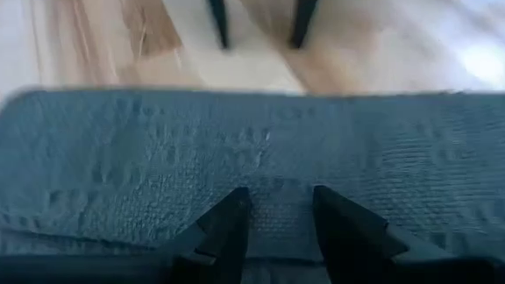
[request] How far from the tips of my gripper is the textured weave seen at <107, 164>?
[reply] Around 74 millimeters
